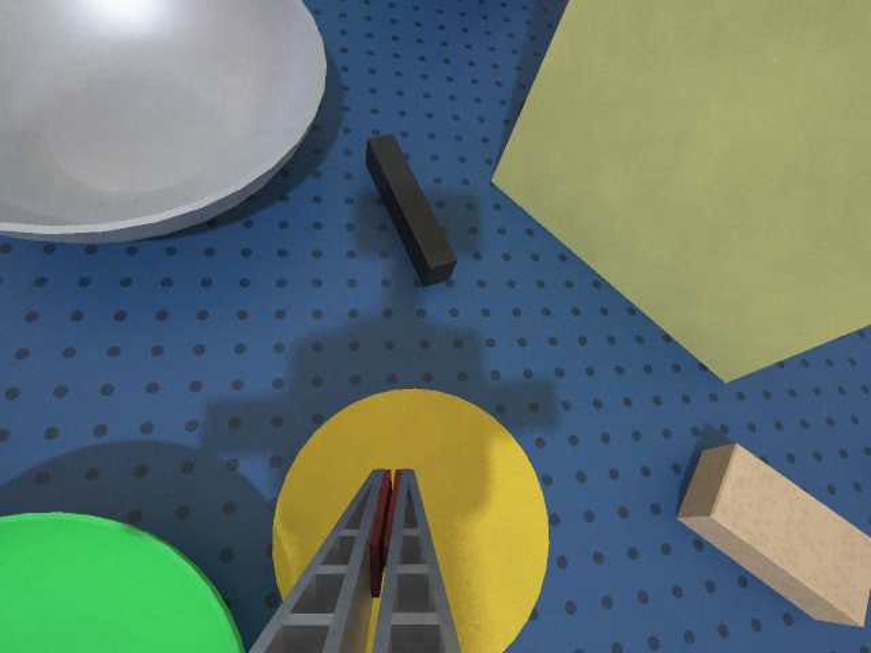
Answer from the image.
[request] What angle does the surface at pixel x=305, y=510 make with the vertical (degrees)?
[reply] 90 deg
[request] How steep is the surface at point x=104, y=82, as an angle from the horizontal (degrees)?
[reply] 2 deg
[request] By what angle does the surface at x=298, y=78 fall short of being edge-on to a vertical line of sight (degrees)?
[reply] 33 deg
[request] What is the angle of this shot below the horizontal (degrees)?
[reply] 64 deg
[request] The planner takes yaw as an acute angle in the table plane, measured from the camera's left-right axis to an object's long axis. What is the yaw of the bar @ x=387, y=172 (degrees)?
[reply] 66 deg
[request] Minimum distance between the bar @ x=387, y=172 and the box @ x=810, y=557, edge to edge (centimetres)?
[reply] 13.7 centimeters
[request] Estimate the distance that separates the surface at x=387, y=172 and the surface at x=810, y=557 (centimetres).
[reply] 23.2 centimeters
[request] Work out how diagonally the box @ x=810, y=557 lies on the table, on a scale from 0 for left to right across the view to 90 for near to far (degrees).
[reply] 35 deg
